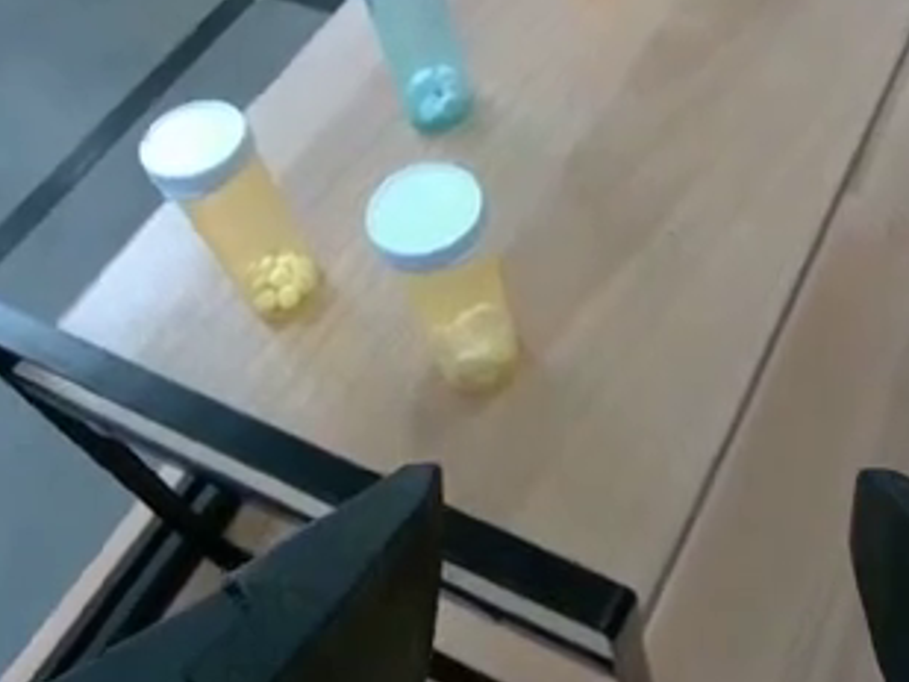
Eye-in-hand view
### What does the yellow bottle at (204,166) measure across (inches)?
That'd be about 0.9 inches.

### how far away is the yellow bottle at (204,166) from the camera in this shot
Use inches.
8.9 inches from the camera.

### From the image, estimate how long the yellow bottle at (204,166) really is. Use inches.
2.7 inches end to end.

